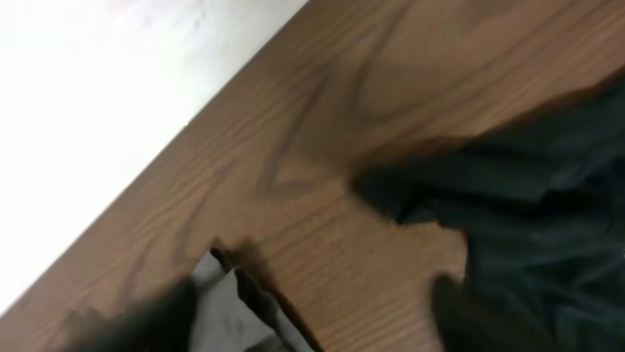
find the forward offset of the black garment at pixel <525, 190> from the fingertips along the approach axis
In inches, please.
Approximately 3.7 inches.
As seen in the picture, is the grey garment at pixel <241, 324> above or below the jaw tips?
Below.
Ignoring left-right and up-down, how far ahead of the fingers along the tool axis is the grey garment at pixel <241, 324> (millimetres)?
Approximately 75 millimetres.
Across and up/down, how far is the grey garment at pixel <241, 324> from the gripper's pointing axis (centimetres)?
Left: 5.0 centimetres / down: 11.0 centimetres.
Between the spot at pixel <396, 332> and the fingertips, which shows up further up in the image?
The fingertips.
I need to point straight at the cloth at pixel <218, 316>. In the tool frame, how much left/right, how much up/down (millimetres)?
Left: 67 millimetres / down: 109 millimetres.
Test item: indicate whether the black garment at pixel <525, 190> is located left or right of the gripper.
Right.
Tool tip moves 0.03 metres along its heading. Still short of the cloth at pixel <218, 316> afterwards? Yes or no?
Yes.
